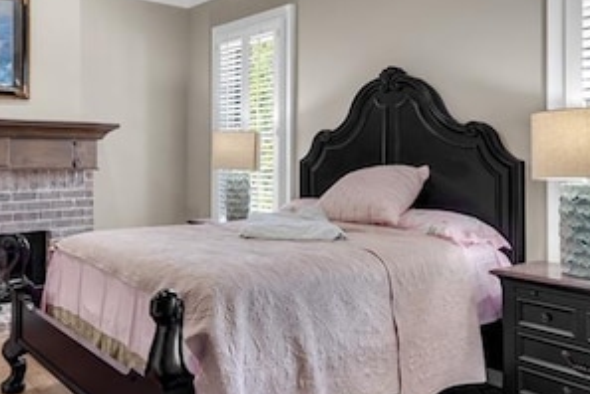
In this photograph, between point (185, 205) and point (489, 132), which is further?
point (185, 205)

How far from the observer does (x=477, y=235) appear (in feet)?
10.2

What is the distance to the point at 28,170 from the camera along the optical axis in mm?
4299

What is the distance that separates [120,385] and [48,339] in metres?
0.80

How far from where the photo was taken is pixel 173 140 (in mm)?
5615

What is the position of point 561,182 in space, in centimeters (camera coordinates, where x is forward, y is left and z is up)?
(313, -128, 9)

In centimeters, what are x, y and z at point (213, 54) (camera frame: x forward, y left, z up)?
(530, 77, 133)

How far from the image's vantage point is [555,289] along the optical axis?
269 centimetres

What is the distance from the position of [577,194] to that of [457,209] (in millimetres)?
785

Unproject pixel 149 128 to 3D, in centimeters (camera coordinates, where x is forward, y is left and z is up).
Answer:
(542, 140, 66)

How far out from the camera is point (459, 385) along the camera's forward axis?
289 cm

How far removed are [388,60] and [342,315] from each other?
212 cm

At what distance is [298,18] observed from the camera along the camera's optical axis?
4.47 metres

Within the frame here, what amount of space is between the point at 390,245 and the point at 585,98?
1236 millimetres

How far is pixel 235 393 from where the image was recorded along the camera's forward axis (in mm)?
1897

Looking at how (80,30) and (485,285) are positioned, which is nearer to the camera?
(485,285)

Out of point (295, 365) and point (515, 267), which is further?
point (515, 267)

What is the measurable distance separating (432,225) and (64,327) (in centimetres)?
184

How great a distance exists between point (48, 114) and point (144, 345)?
3021 millimetres

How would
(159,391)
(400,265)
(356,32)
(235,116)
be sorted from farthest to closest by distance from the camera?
(235,116)
(356,32)
(400,265)
(159,391)

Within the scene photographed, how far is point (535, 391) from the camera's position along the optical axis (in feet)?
9.23

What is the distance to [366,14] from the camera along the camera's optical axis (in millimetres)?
3992

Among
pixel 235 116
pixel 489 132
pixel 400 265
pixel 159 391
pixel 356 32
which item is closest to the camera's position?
pixel 159 391
